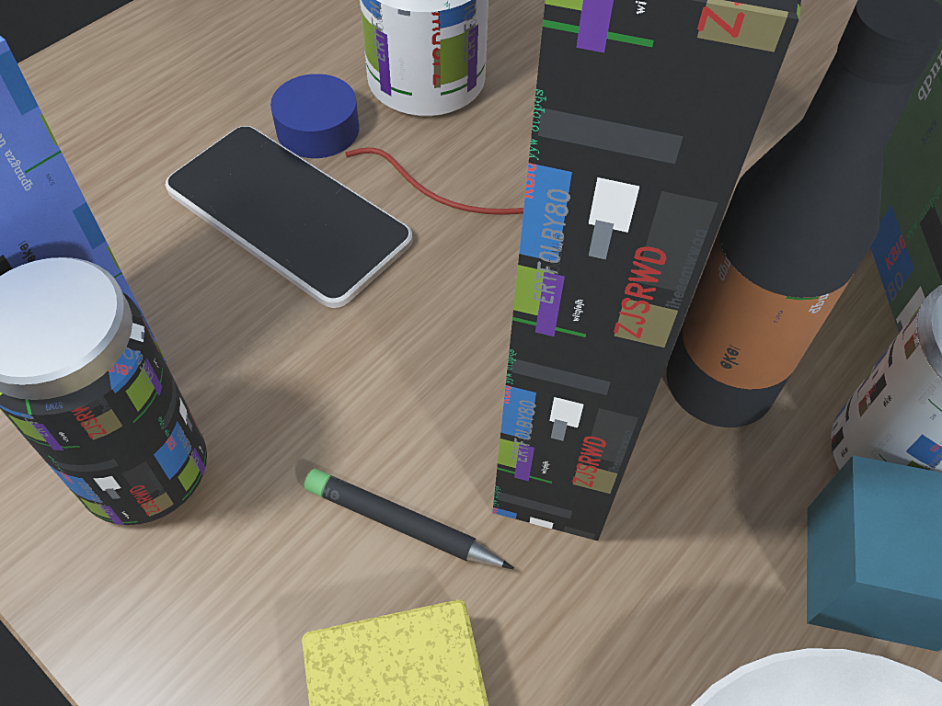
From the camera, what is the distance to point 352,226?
0.526 meters

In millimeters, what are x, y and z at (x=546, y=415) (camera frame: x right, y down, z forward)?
(30, 24, 341)

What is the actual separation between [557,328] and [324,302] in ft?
0.774

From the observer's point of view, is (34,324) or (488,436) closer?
(34,324)

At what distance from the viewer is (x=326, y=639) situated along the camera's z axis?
37.3 cm

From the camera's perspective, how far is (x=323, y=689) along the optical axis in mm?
362

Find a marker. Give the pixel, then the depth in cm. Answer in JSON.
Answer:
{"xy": [400, 518], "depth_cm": 42.0}

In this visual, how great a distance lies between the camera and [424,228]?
537 mm

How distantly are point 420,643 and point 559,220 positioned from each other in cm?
20.9

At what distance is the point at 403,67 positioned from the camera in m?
0.554

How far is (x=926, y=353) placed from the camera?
14.35 inches

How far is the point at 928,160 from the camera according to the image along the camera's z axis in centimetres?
47.0

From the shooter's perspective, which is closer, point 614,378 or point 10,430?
point 614,378

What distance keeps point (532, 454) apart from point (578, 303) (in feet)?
0.362

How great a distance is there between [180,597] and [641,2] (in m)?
0.339

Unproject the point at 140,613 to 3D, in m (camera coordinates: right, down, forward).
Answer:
(-0.153, 0.121, 0.404)

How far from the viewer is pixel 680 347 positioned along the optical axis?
1.485 feet

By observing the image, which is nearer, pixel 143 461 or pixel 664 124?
pixel 664 124
